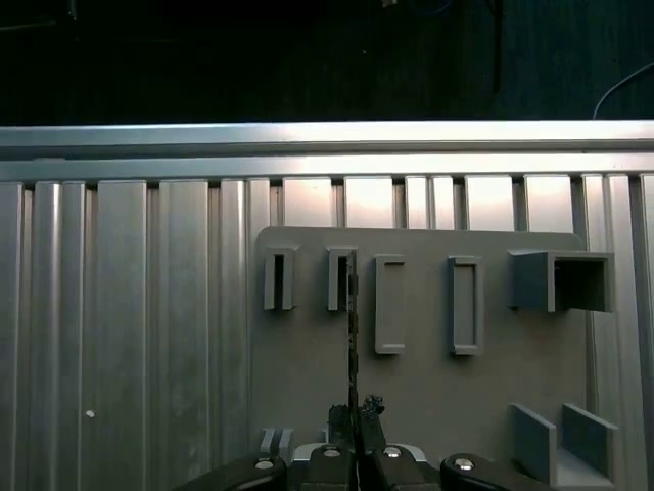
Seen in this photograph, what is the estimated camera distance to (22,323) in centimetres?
25.0

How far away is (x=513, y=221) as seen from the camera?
265 millimetres

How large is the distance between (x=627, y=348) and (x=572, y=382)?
1.80 inches

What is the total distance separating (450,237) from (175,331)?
0.181 metres

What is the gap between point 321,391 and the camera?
246mm

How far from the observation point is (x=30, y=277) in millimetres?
252

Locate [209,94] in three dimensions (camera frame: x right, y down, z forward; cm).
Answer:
(-31.4, -42.5, 109.5)

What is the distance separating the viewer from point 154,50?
3.610 ft

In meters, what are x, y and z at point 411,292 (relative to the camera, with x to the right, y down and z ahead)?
(0.053, 0.025, 0.250)

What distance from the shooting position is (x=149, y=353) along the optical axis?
0.250m

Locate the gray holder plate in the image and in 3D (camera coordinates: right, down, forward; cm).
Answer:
(429, 400), at (6.4, 9.2, 24.7)

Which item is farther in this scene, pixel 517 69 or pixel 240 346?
pixel 517 69

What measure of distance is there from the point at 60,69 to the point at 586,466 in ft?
4.495

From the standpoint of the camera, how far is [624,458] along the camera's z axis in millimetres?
254

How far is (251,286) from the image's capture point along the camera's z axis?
0.253 metres

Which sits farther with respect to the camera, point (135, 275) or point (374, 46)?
point (374, 46)

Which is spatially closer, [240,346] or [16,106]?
[240,346]

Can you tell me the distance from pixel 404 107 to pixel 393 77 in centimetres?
9.1
